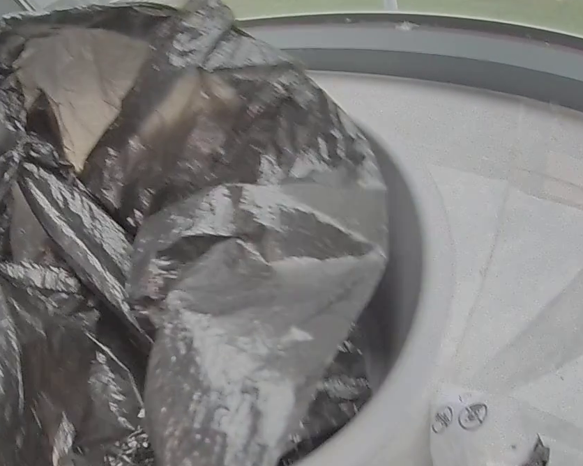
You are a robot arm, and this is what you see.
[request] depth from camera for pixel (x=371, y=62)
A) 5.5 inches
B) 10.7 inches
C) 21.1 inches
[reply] C
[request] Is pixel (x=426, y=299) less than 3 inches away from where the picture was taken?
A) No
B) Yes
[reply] A
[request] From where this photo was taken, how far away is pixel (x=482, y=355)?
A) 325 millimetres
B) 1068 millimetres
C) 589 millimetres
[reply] A
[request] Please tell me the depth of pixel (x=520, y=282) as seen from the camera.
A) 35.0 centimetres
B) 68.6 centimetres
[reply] A
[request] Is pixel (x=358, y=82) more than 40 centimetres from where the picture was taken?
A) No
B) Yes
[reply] B
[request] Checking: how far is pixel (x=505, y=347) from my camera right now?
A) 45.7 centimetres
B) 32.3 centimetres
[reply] B
